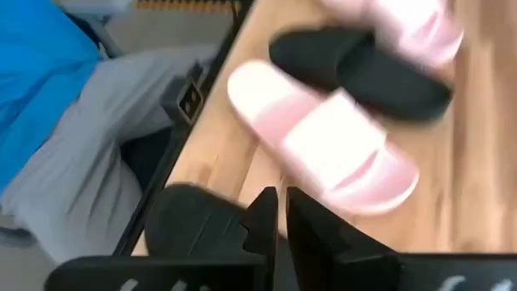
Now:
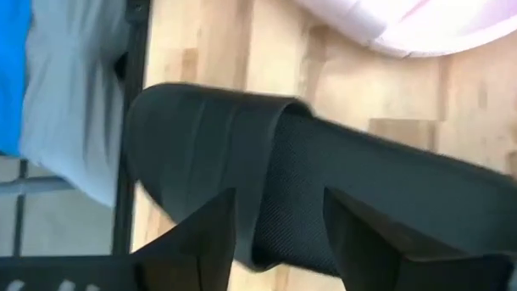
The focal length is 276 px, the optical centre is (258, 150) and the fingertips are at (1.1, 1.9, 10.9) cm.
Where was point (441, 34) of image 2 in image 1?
[355, 204]
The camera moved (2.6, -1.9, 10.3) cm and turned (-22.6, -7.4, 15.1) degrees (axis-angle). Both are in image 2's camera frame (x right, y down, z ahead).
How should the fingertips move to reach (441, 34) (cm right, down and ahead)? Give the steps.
Same point in image 1: (355, 204)
Lens distortion: small
Corrected for the turn = (355, 204) rotated by (22.6, 7.4, -15.1) degrees = (396, 60)
Parallax in x = 396 − 441 = -45 px
Pixels from centre = 396 − 258 = 138 px
Depth = (focal length × move right − pixels from centre × move ahead) / parallax = (276 × 2.6 − 138 × 10.3) / (-45) = (717.6 − 1421.4) / (-45) = -703.8 / (-45) = 15.6 cm
Right of the camera ≈ 10.5 cm
Down from the camera ≈ -6.7 cm
From the fingertips = (right, down, depth) − fingertips = (10.5, -6.7, 15.6) − (1.1, 1.9, 10.9) = (9.4, -8.6, 4.7) cm
Between the fingers? no
